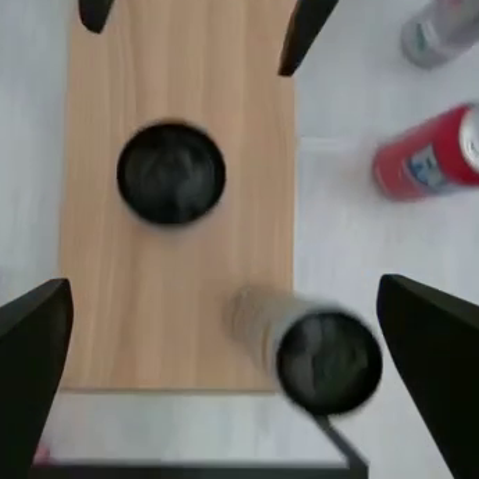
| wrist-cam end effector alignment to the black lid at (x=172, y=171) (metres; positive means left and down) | (+0.017, -0.004) |
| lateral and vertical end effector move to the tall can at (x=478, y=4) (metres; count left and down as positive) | (-0.219, -0.097) |
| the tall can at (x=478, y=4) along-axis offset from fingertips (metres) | 0.295 |
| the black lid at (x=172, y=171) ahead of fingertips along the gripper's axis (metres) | 0.123 |
